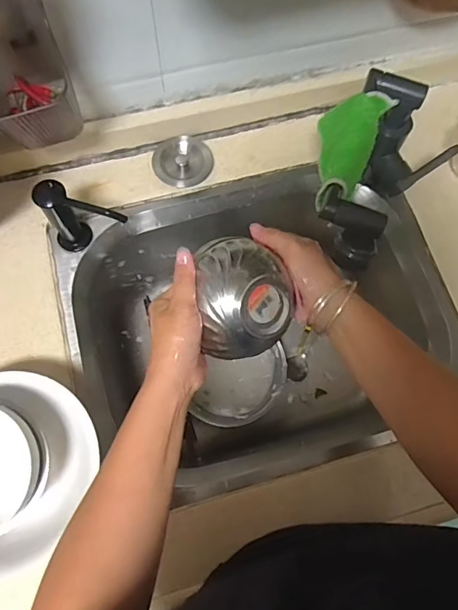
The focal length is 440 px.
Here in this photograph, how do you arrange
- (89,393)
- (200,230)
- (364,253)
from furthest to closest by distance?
(200,230)
(89,393)
(364,253)

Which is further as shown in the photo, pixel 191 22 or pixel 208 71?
pixel 208 71

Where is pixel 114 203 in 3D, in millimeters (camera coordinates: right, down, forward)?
(-162, -144, 617)

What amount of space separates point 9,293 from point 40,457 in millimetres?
241

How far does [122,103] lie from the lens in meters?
0.60

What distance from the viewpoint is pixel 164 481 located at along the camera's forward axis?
1.180ft

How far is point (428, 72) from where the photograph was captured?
0.69 metres

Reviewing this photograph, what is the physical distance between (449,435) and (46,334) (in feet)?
1.53

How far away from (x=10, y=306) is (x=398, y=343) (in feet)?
1.56

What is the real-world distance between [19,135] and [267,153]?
0.34 m

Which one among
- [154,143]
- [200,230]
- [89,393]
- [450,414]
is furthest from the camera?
[200,230]

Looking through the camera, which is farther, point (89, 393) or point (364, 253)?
point (89, 393)

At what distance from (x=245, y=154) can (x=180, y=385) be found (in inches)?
16.31

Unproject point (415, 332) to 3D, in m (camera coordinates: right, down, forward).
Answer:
(0.262, 0.038, 0.614)

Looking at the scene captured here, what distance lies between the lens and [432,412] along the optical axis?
345 mm

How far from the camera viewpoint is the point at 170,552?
1.452 ft

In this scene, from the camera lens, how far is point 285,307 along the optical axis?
412mm

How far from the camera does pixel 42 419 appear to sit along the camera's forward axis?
0.49 meters

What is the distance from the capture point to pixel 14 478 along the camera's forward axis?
476 millimetres

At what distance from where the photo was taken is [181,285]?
389mm

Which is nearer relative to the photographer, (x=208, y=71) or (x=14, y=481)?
(x=14, y=481)

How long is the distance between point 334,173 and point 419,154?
291mm

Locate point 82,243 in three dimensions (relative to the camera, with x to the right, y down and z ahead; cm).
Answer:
(-20.4, -8.5, 60.8)
